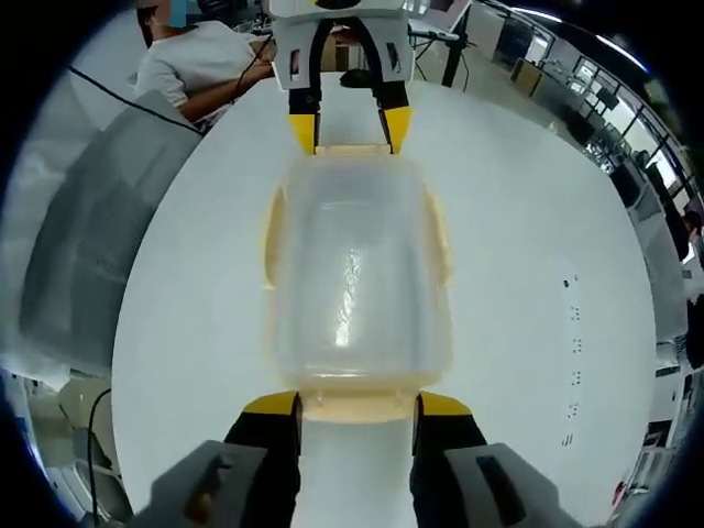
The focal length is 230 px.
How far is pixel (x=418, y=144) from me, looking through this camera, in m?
0.29m
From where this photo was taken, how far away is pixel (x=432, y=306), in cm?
21cm
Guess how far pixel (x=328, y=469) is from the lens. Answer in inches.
6in
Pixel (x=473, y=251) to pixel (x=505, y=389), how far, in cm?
15cm
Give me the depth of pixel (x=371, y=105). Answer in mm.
324mm
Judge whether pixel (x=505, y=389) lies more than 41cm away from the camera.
no
